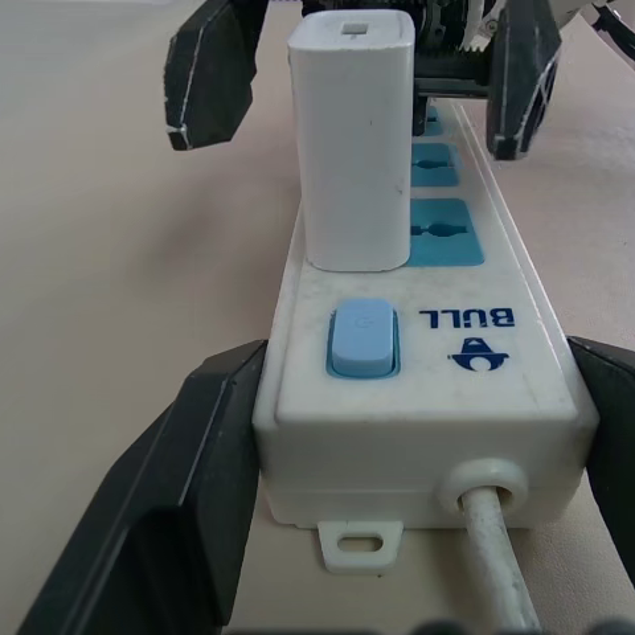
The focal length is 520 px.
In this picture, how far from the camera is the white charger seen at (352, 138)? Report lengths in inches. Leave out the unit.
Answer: 3.8
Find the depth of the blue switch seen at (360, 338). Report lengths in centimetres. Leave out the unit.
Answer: 9.5
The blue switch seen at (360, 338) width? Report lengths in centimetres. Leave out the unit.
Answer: 1.2
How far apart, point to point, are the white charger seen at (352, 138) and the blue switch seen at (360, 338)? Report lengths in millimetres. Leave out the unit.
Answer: 37
